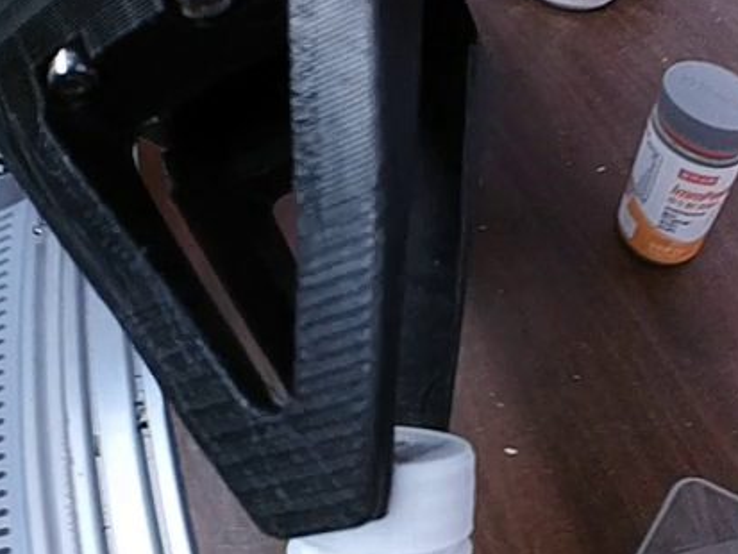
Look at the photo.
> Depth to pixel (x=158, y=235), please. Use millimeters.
Around 73mm
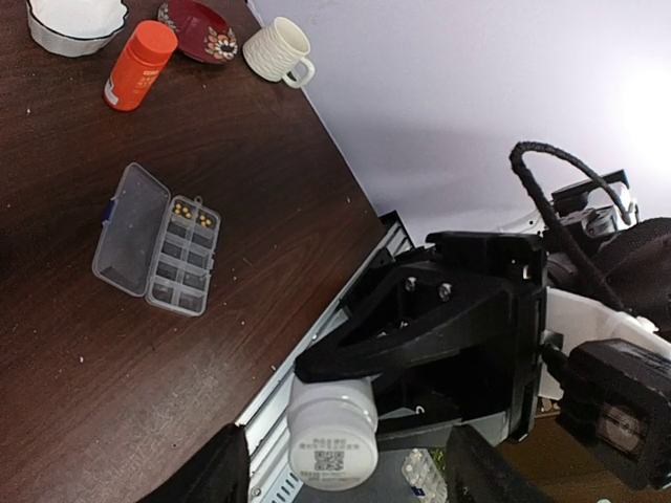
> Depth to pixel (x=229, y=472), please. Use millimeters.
Around 80mm
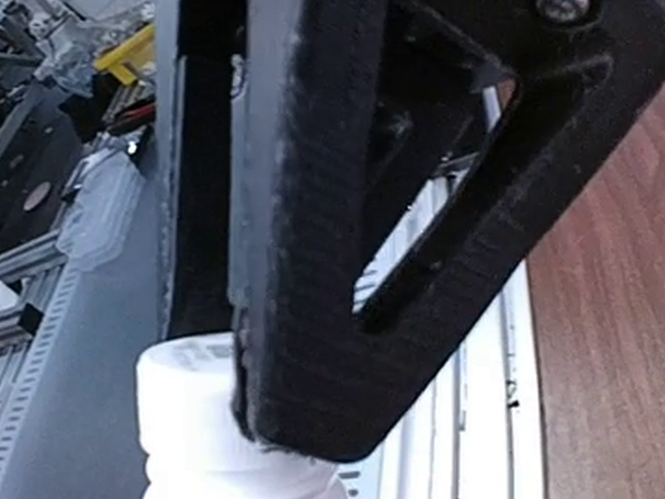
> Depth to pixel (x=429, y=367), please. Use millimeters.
Around 70mm
